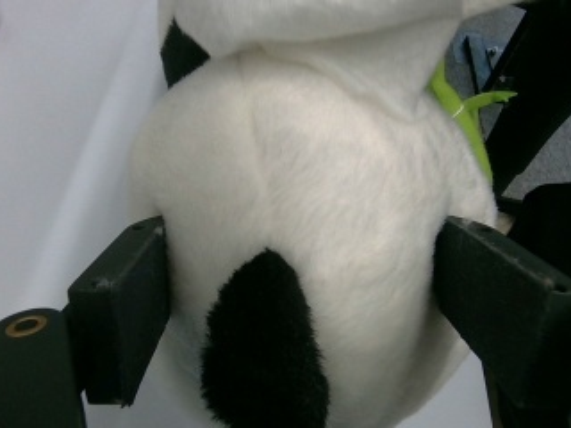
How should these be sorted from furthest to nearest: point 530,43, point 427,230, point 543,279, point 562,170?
point 562,170 → point 530,43 → point 427,230 → point 543,279

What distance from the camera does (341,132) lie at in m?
0.078

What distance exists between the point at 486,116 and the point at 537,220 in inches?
40.17

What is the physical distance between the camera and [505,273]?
72 millimetres

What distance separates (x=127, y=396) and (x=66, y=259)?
0.490 feet

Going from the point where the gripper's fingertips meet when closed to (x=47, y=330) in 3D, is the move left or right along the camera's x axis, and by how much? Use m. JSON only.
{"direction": "left", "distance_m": 0.042}

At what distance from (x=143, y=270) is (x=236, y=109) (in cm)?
3.7

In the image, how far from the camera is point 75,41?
0.257 m

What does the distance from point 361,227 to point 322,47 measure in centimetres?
3.7

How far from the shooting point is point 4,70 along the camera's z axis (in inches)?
9.44

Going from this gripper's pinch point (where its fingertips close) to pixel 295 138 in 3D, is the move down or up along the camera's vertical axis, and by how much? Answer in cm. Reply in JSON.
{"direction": "up", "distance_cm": 2.2}

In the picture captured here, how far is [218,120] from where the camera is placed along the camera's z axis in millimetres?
81

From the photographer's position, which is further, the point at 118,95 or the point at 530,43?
the point at 530,43

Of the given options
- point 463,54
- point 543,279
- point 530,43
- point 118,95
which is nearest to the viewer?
point 543,279

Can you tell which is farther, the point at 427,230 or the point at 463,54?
the point at 463,54

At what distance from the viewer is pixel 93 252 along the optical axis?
195 mm

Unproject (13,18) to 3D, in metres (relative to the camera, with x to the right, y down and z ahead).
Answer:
(-0.188, -0.135, 0.259)

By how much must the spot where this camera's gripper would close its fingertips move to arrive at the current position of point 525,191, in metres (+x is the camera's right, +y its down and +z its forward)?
(0.671, -0.070, 0.997)

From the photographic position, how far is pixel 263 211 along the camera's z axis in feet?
0.250

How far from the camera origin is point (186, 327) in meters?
0.090

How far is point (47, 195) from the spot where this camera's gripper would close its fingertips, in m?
0.166

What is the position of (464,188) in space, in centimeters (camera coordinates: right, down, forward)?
(4.3, -0.6, 9.5)

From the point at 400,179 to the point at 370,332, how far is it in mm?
32

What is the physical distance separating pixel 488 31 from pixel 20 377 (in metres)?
1.748

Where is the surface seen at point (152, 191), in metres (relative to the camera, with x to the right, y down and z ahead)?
(-0.031, -0.005, 0.088)

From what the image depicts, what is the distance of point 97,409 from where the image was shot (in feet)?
0.540
